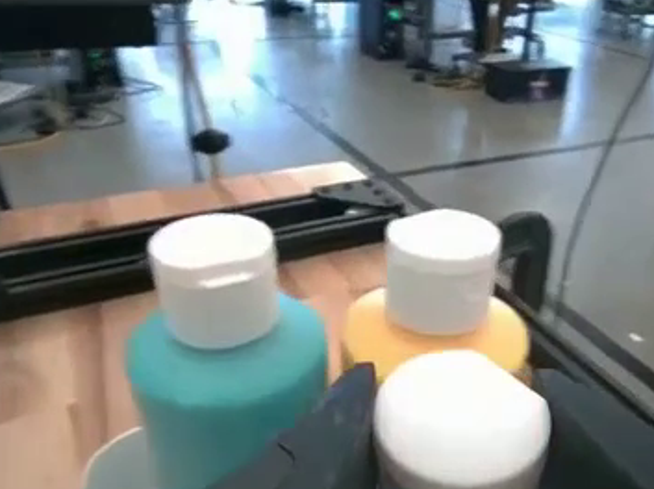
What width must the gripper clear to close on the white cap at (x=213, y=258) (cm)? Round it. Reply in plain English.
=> About 3 cm across.
